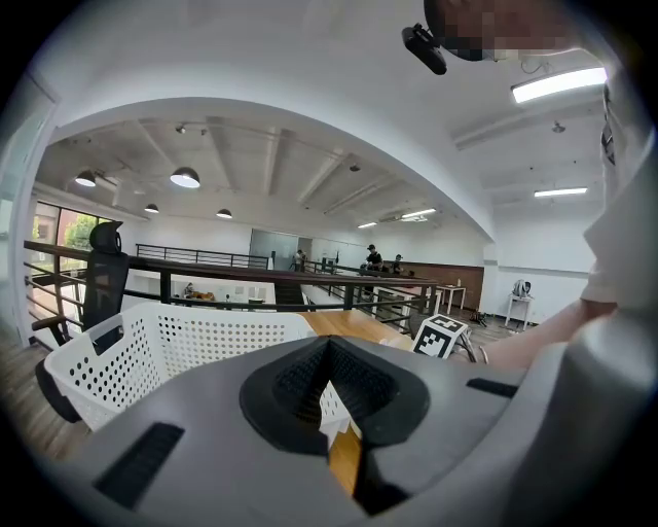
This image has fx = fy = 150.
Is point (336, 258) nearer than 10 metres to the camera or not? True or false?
true

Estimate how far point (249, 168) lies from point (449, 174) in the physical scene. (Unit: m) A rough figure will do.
5.1 metres

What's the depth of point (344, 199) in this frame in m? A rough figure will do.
5.2 metres

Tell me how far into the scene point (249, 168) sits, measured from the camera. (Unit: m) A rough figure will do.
4.1 metres

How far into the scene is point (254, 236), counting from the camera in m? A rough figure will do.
6.0 metres

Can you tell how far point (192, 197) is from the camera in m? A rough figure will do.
4.6 metres

